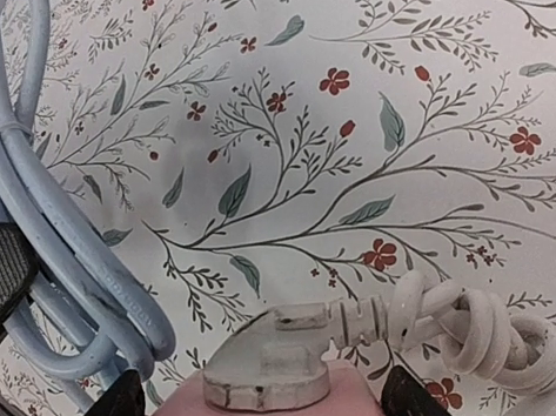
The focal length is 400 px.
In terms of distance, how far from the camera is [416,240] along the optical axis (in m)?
0.179

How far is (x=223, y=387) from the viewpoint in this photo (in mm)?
89

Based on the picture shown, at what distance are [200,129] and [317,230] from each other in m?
0.102

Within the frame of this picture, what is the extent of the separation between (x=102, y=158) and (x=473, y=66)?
0.849ft

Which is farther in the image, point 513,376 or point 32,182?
point 513,376

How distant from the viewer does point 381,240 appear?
18.6 centimetres

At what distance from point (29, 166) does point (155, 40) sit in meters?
0.227

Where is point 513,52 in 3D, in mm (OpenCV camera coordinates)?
(120, -77, 169)

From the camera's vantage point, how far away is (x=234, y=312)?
0.702ft

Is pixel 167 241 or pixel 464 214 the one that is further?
pixel 167 241

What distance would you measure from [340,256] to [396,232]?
1.18 inches

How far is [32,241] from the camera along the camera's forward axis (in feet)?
0.300

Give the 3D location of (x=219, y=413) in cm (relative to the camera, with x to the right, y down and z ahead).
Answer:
(-1.3, 4.8, 8.5)

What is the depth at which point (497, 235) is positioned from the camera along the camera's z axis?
163 mm

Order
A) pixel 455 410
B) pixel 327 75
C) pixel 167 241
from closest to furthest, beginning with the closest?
pixel 455 410 < pixel 327 75 < pixel 167 241

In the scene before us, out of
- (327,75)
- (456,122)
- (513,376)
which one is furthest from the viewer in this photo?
(327,75)

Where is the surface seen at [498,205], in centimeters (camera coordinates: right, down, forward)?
(10.1, 0.0, 16.4)

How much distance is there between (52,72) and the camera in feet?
1.151

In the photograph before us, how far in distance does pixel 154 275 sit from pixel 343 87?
0.160m

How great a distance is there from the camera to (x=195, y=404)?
0.294ft

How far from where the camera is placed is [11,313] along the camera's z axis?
0.096 meters

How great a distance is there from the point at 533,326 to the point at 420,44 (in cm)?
14.9
